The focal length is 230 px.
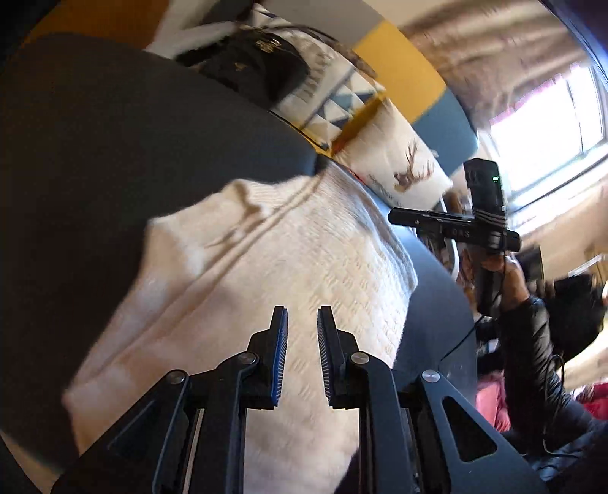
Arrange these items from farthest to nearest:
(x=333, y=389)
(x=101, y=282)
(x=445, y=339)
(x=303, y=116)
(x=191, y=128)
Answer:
(x=303, y=116) → (x=445, y=339) → (x=191, y=128) → (x=101, y=282) → (x=333, y=389)

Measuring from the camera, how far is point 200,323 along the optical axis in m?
0.140

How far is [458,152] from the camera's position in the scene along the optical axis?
79.3 centimetres

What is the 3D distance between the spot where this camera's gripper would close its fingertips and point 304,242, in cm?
9.9

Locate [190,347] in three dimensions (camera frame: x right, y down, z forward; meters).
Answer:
(-0.070, 0.061, 0.129)

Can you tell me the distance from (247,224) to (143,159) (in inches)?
5.12

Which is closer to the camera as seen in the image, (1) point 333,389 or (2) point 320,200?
(1) point 333,389

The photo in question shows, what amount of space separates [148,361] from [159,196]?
141 mm

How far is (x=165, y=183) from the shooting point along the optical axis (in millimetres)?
189

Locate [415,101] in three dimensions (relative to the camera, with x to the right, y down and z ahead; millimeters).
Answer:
(425, -558, 657)

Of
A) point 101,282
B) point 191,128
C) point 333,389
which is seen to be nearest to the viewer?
point 333,389

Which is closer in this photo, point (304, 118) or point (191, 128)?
point (191, 128)

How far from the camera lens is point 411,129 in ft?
2.245

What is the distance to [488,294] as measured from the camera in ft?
0.788

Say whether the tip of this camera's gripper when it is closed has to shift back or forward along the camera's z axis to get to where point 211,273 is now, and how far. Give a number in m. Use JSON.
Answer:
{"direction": "forward", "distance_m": 0.030}

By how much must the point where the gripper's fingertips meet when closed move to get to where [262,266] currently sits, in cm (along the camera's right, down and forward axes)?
(-3.0, -2.3, 5.4)

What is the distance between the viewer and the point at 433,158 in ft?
2.483

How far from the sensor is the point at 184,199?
0.638 feet

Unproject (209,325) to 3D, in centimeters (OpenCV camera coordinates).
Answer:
(-6.0, 4.8, 14.2)

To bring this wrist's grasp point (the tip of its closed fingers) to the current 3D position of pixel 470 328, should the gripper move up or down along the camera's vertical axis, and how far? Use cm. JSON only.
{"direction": "down", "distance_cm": 19.5}

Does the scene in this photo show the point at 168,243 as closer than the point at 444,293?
Yes

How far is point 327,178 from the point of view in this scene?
0.294 meters

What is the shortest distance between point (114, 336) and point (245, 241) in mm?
127

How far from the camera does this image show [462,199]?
114.5 centimetres

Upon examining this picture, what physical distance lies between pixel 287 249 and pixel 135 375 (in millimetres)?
159

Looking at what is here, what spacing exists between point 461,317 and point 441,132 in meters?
0.713

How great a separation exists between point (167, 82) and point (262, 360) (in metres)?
0.368
